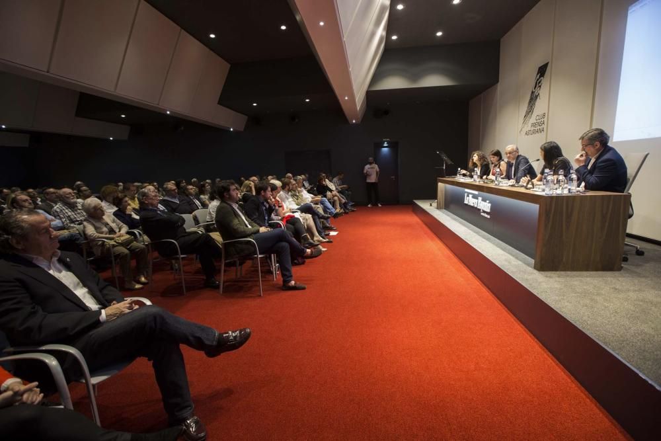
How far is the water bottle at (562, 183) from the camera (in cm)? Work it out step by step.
Endpoints: (562, 170), (562, 194)
Physical size ≈ 21.3 cm
Size in pixels = 194 - 170 = 24 px
Focal length ≈ 310 px
Distance = focal length * physical size / size in pixels = 310 * 21.3 / 24 = 275.1 cm
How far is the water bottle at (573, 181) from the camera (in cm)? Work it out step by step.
Endpoints: (572, 169), (573, 193)
Physical size ≈ 20.9 cm
Size in pixels = sqrt((573 - 572)^2 + (193 - 169)^2) = 24 px
Distance = focal length * physical size / size in pixels = 310 * 20.9 / 24 = 270.0 cm
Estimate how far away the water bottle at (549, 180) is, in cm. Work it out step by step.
Endpoints: (549, 169), (547, 194)
Physical size ≈ 22.1 cm
Size in pixels = sqrt((549 - 547)^2 + (194 - 169)^2) = 25 px
Distance = focal length * physical size / size in pixels = 310 * 22.1 / 25 = 274.0 cm
